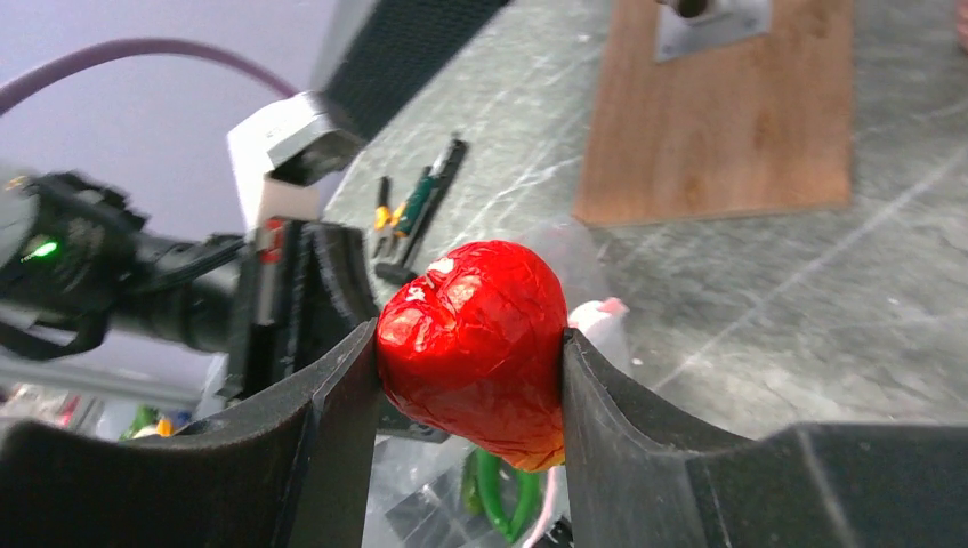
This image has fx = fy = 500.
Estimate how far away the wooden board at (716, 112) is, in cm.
43.4
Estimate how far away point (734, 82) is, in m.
0.428
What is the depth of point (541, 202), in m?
0.528
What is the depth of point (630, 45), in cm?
51.9
